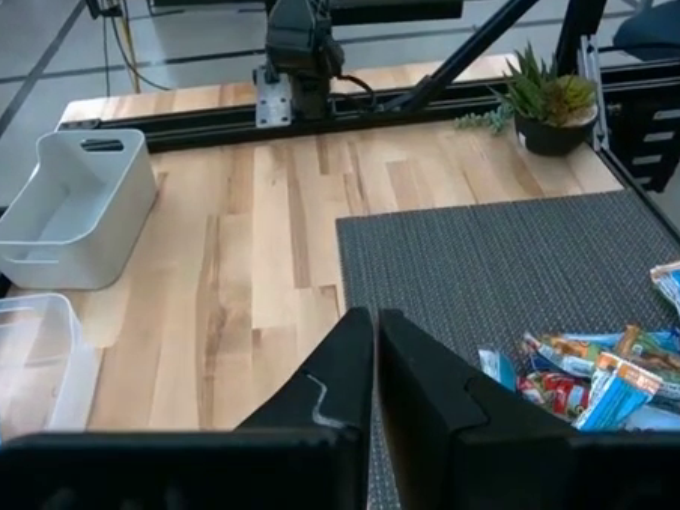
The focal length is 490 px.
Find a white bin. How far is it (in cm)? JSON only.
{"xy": [57, 244], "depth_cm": 46.6}
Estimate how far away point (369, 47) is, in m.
2.60
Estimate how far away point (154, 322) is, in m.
0.49
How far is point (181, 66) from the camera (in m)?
2.71
